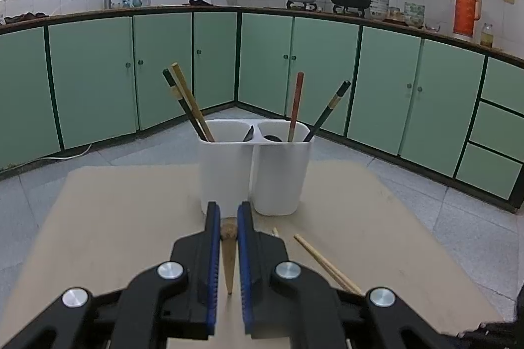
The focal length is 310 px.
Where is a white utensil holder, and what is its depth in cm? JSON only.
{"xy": [279, 163], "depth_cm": 39.0}
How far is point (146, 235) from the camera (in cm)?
38.3
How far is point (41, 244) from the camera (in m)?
0.343
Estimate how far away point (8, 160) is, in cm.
130.1
